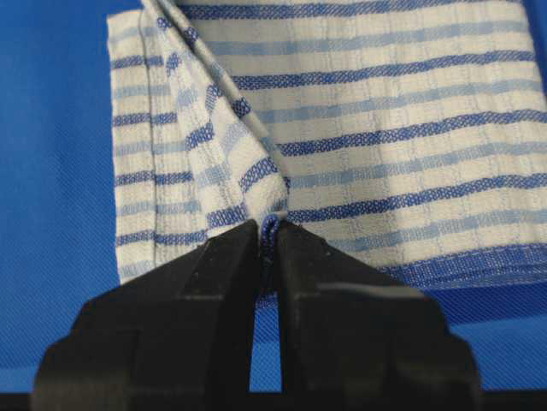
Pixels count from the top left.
Query: Checking: how far is the surface at <374, 156> from my camera right now? Tell me briefly.
Result: 21.8 cm.
Query: If I'm looking through this camera, how far away is the surface at <196, 207>? Tell me briefly.
Result: Estimated at 22.2 cm.
Query: Please verify whether the lens is less than 40 cm from the surface at <384, 160>. Return a boolean.
Result: true
Query: Which one is more distant from the lens: the surface at <436, 178> or the surface at <55, 160>? Tell me briefly.
Result: The surface at <55, 160>, by depth.
